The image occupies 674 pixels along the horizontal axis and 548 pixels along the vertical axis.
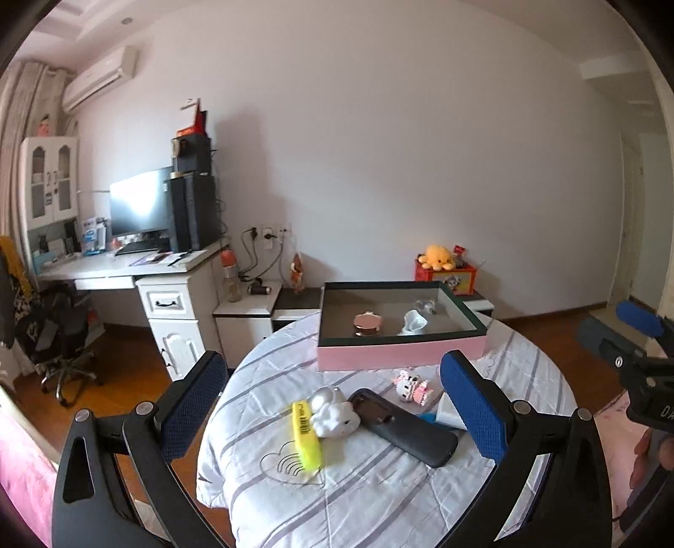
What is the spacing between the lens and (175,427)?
0.202ft

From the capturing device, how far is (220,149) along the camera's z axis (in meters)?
1.263

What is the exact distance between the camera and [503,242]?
4.841ft

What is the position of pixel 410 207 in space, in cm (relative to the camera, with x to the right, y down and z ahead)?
(45.8, -40.1, 140.2)

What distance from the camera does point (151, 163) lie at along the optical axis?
125.5 centimetres

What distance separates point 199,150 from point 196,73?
2.247 ft

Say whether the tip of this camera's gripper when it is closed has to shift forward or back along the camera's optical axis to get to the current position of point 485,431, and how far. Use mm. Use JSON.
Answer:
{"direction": "back", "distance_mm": 68}

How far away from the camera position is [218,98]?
1163 mm

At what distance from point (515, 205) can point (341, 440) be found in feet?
5.990

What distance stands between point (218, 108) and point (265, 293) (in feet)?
3.689

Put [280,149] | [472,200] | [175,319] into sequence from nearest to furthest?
[175,319] → [280,149] → [472,200]

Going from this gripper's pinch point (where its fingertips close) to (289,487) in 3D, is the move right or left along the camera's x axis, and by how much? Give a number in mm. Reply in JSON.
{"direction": "left", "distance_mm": 41}

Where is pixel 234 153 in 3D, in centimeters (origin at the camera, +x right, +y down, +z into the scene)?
(-54.1, -69.9, 127.6)

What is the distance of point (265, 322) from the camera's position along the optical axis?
1.182m

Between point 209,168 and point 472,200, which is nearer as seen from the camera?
point 209,168

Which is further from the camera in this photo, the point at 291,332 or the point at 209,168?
the point at 209,168

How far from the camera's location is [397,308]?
56.9 cm

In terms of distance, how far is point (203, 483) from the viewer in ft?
0.763

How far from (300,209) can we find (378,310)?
97.8 cm

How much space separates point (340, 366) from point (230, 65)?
1703 millimetres

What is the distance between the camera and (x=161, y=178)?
115.3 cm

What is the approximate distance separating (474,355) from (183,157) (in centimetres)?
134.6

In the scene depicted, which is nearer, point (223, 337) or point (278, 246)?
point (223, 337)

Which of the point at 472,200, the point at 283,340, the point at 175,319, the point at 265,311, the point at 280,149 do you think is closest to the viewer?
the point at 283,340

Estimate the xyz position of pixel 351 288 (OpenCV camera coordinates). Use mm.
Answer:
(47, 25, 584)

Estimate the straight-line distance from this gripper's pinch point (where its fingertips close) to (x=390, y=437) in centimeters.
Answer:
19.6

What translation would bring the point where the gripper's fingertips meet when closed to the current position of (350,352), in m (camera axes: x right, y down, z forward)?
(0.030, 0.076, 0.242)
